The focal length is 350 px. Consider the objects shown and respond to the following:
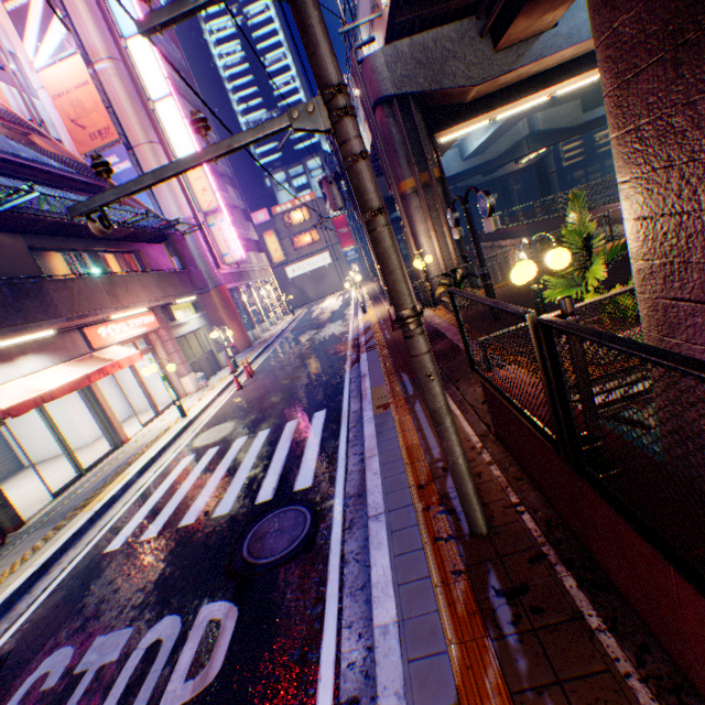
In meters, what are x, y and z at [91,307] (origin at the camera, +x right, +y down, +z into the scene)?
(-7.87, -1.35, 10.65)

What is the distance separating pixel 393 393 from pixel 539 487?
168 inches

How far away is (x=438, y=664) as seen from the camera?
268 centimetres

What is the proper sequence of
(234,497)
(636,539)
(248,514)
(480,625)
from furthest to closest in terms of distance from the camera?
(234,497) → (248,514) → (480,625) → (636,539)

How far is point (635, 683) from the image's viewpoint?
220cm

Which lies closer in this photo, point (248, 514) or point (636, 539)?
point (636, 539)

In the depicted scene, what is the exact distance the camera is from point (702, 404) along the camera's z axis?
134 inches

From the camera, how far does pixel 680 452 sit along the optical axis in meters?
3.93

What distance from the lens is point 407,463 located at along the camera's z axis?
522cm

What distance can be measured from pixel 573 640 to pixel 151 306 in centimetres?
1625

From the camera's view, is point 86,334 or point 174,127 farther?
point 174,127

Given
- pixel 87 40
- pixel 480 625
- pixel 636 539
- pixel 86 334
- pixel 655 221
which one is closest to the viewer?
pixel 636 539

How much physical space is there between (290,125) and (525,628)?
428 cm

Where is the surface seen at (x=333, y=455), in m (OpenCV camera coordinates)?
(-0.37, 1.95, 6.68)

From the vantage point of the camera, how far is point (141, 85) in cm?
2158

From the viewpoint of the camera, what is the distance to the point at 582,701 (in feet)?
7.27

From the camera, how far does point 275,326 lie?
31.9 meters

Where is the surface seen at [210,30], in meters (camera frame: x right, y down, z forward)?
(-25.64, -58.36, 63.84)

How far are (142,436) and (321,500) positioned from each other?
951cm

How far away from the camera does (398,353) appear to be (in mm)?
10641

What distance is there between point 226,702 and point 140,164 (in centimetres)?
2564

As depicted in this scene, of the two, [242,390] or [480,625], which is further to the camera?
[242,390]

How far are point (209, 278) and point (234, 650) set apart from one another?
22245mm
